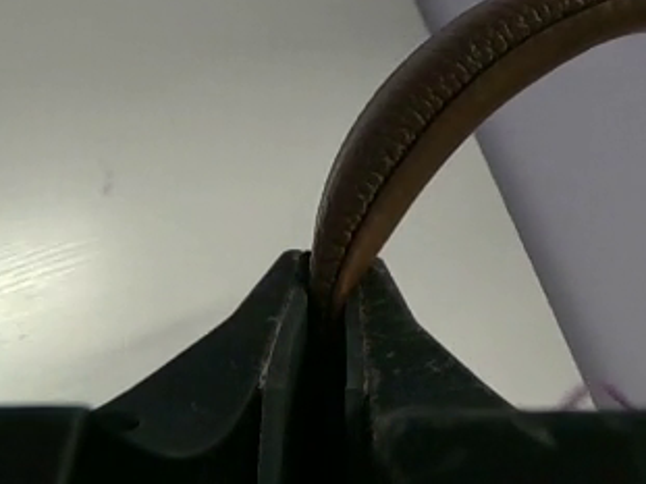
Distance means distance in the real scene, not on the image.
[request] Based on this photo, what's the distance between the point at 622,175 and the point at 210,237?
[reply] It's about 43.2 cm.
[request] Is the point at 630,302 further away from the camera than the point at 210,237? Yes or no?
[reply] Yes
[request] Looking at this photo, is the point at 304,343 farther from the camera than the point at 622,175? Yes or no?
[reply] No
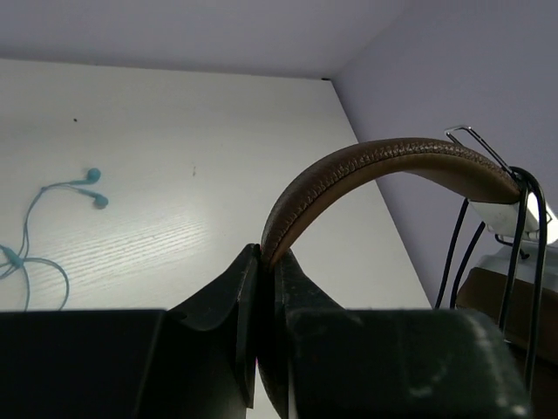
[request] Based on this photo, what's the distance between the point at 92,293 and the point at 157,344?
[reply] It's about 42.6 cm.
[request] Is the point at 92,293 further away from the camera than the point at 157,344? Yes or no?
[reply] Yes
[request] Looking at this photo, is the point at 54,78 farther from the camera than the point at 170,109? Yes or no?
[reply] No
